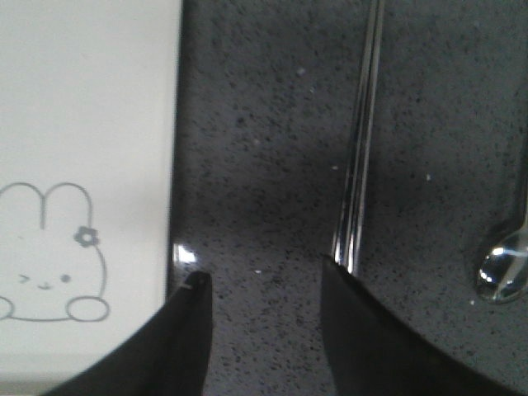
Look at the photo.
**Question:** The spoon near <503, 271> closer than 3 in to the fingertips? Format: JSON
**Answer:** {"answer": false}

